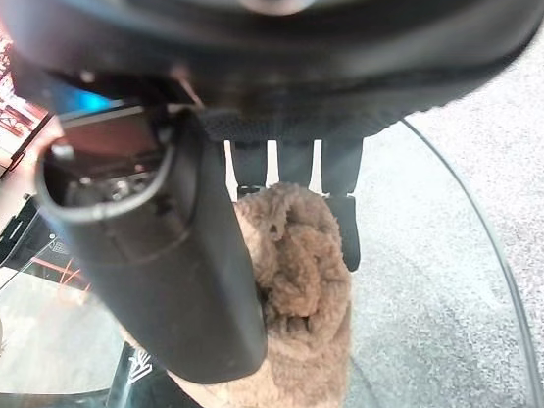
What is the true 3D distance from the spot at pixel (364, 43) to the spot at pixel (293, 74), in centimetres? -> Estimated: 1.2 cm.
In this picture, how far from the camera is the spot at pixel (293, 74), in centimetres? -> Somewhere near 5.3 cm.
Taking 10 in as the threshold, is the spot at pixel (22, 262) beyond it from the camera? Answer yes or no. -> Yes
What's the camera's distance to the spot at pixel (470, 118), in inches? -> I'd say 23.0 in.
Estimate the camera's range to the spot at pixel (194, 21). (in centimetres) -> The camera is 4.4 cm from the spot at pixel (194, 21).
